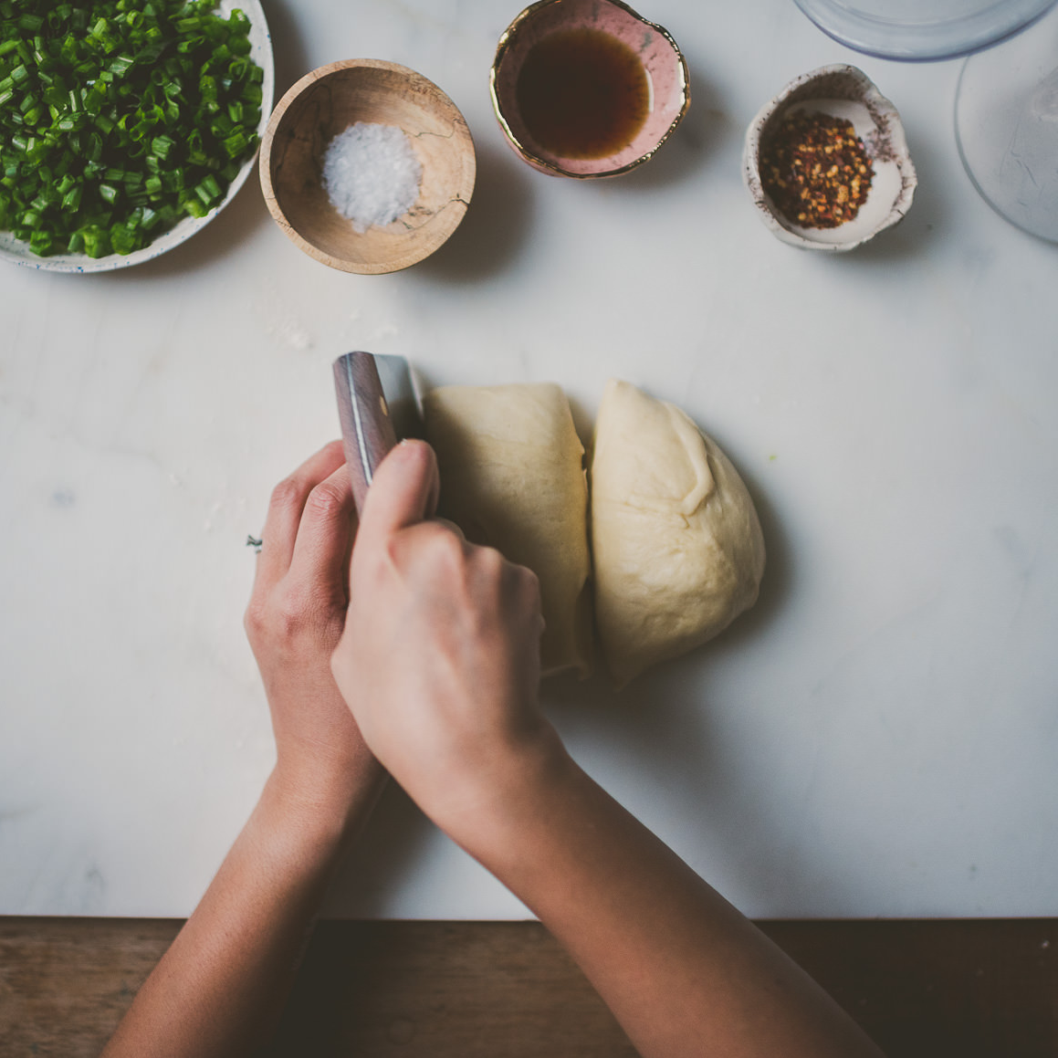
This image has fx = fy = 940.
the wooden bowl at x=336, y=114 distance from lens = 34.8 centimeters
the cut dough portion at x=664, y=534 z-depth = 31.4 centimeters
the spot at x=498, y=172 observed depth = 36.3 centimeters
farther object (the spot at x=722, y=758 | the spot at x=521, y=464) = the spot at x=722, y=758
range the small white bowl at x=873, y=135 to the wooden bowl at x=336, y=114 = 20.0 centimeters
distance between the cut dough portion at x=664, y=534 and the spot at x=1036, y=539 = 16.7 centimeters
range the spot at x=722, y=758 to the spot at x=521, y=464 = 14.4 centimeters
